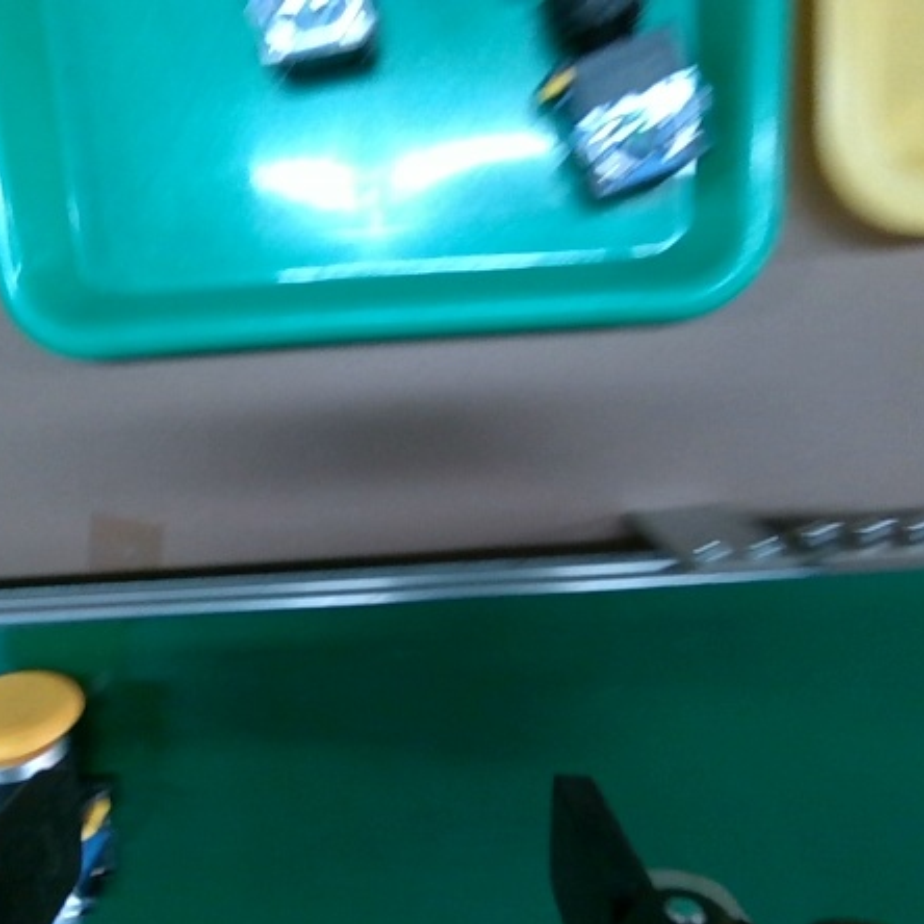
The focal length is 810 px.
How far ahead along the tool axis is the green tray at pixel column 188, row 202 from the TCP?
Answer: Roughly 13.2 cm.
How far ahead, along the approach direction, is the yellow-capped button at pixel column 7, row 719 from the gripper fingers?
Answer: 6.8 cm from the fingertips.
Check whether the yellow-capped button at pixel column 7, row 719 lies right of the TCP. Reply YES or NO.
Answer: NO
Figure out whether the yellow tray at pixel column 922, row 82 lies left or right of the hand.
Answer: Hmm, right.
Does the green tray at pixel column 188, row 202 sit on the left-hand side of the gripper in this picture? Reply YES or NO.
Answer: YES
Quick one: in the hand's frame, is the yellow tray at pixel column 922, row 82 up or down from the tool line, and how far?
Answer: Go 18.1 cm up.
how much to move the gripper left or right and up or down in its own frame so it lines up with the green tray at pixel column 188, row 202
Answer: The gripper should go 5.3 cm left and 14.9 cm up.
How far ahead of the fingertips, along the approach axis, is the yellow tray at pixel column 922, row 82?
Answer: Roughly 10.8 cm ahead of the tips.
